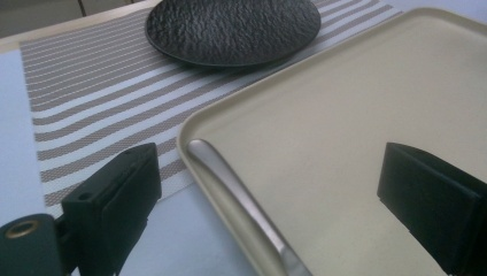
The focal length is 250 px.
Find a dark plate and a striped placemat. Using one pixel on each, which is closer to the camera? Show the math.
Dark plate: at (211, 32), depth ≈ 30.1 cm
Striped placemat: at (115, 94), depth ≈ 24.5 cm
Comparison: 24.5 < 30.1
Answer: striped placemat
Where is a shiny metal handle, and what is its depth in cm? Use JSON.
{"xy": [201, 151], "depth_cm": 19.9}
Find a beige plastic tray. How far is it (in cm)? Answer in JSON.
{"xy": [393, 87], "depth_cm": 24.5}
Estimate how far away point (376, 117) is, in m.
0.222
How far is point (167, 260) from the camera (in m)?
0.153
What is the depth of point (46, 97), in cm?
24.5
